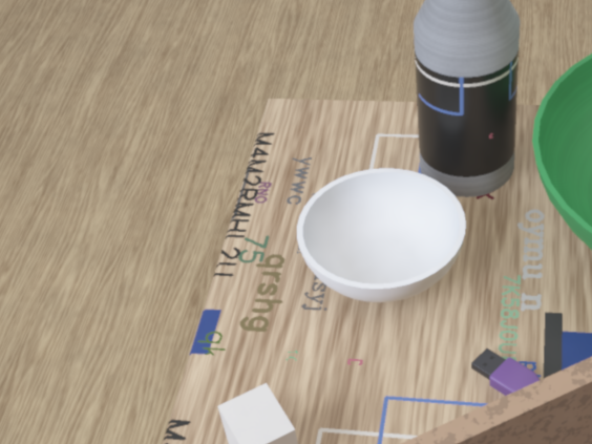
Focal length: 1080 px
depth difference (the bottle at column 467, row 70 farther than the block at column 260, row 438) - 73 millimeters
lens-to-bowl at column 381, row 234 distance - 576 millimeters
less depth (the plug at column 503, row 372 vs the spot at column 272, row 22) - the plug at column 503, row 372
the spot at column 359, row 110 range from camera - 658 millimeters
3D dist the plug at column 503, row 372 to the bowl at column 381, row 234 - 112 millimeters
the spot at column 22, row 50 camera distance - 1887 millimeters
